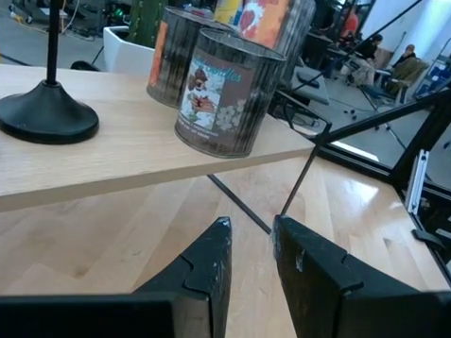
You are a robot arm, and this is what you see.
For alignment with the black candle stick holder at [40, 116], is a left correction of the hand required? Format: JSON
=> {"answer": true}
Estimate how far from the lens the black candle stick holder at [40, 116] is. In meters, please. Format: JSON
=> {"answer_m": 0.208}
